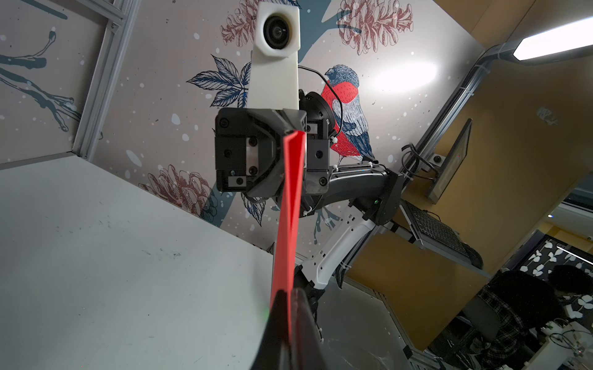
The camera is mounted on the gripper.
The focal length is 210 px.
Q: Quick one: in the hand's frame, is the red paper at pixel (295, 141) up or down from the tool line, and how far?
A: 2.5 inches up.
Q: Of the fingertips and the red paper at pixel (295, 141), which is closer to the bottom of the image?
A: The fingertips.
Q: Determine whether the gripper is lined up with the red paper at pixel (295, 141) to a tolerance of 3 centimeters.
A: no
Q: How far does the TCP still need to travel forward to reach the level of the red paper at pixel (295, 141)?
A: Roughly 0.7 inches.
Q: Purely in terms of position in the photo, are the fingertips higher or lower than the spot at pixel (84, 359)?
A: Higher.
